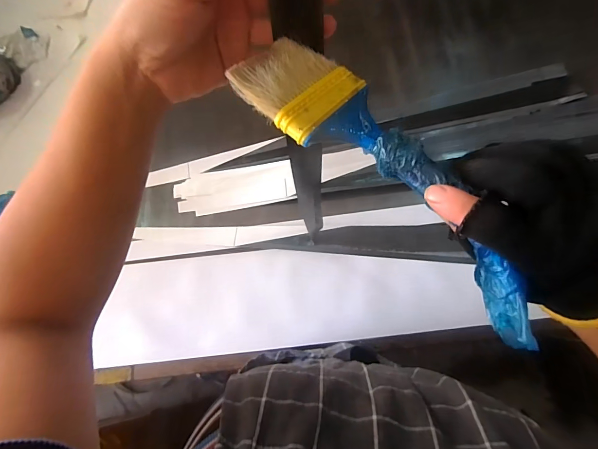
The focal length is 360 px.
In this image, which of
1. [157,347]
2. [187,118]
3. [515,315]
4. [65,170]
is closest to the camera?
[515,315]

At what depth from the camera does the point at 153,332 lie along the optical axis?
565 mm

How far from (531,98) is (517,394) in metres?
0.922

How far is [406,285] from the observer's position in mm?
562

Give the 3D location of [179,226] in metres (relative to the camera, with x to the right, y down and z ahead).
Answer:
(-0.217, 0.003, 0.646)

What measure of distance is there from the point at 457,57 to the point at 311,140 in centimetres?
66.6

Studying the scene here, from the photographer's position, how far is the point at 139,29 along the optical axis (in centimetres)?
21.4

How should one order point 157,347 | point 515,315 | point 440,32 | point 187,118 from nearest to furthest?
point 515,315 → point 157,347 → point 187,118 → point 440,32

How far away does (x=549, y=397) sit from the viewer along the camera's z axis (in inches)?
44.36

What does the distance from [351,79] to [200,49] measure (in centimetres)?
10.9

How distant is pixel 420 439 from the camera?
0.740 feet

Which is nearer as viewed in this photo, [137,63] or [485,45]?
[137,63]

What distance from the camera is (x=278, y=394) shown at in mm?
247

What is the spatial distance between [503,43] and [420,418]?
0.792 meters

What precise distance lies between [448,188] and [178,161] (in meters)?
0.601

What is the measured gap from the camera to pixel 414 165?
22.1 centimetres

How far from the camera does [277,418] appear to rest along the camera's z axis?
229 millimetres

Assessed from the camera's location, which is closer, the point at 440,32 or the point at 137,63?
the point at 137,63

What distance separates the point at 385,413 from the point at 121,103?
272 millimetres

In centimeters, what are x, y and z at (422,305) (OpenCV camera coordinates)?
(19.0, 12.4, 54.8)

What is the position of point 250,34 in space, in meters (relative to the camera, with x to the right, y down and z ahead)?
(-0.036, -0.139, 0.262)

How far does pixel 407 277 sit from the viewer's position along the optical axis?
563 millimetres
